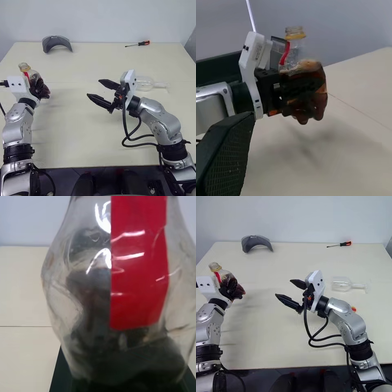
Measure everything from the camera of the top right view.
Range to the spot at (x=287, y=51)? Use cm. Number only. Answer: 31.1
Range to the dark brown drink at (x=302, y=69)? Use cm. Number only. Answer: 30.5
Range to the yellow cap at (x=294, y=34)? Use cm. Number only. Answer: 30.9
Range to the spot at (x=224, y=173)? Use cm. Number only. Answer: 7.0
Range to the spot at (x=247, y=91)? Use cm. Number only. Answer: 28.3
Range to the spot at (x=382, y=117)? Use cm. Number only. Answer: 40.7
